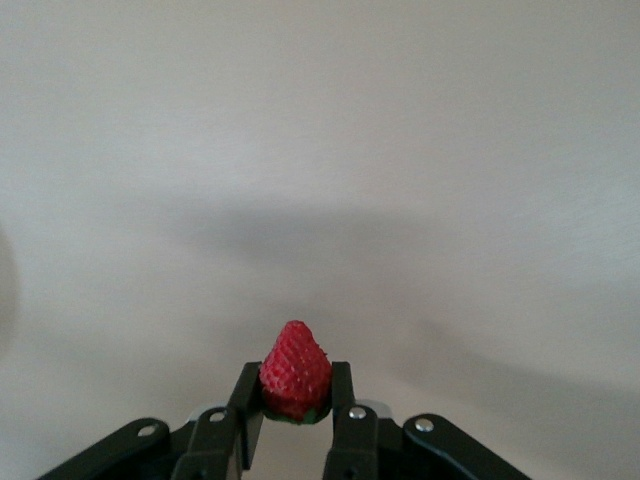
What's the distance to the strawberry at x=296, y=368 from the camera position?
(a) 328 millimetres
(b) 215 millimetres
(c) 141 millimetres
(c) 141 millimetres
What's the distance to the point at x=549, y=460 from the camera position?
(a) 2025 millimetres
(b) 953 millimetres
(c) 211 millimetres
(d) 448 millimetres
(c) 211 millimetres
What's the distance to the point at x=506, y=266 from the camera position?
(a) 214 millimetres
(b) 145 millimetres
(a) 214 millimetres
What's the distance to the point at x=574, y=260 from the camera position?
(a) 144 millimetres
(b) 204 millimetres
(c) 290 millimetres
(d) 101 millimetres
(b) 204 millimetres
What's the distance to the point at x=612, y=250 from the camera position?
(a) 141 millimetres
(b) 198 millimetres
(b) 198 millimetres
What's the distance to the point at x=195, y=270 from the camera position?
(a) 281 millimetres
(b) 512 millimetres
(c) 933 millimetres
(a) 281 millimetres
